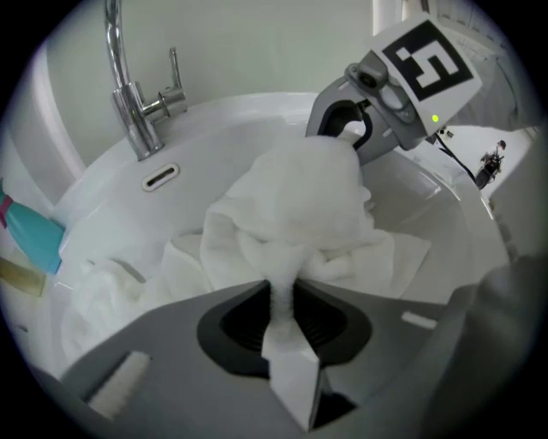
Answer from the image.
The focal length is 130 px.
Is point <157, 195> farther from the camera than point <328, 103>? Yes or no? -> yes
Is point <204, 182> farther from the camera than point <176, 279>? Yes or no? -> yes
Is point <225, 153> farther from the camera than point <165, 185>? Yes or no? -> yes
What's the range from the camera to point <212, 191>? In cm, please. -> roughly 16.6 centimetres
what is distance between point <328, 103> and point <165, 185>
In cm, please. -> roughly 20.6 centimetres
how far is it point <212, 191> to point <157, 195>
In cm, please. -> roughly 7.2 centimetres
